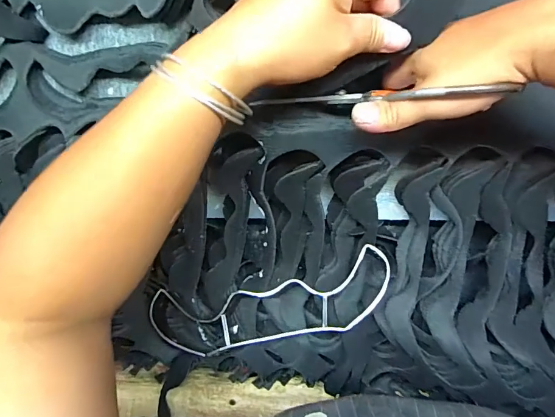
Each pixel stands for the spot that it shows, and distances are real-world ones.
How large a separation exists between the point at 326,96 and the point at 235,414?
0.332m

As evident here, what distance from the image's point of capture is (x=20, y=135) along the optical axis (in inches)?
16.29

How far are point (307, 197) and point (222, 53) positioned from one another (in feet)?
0.565

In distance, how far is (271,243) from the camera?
386 millimetres

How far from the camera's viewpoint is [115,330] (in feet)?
1.342

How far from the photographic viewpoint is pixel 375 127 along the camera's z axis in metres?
0.266

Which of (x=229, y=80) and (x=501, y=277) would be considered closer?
(x=229, y=80)

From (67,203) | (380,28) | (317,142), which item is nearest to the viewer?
(67,203)

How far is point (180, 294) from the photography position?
414 millimetres

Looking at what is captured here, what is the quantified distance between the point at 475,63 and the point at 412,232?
0.187 metres

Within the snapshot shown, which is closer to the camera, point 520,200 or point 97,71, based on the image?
point 520,200

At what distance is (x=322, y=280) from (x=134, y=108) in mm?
247

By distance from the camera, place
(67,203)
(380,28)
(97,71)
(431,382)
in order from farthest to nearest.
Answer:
(97,71), (431,382), (380,28), (67,203)

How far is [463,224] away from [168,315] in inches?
12.41

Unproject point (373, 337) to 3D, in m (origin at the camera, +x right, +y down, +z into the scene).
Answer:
(0.092, 0.123, 0.373)

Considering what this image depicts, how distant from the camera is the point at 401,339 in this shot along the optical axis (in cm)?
35.7

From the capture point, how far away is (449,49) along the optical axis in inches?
9.70

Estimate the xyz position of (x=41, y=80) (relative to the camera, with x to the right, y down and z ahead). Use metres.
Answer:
(-0.260, -0.141, 0.431)

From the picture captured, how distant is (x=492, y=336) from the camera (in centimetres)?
33.5

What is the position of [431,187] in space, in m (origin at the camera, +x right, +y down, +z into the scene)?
(0.143, -0.019, 0.360)

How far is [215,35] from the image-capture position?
0.757 feet

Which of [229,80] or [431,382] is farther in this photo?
[431,382]

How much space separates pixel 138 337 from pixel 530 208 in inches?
16.07
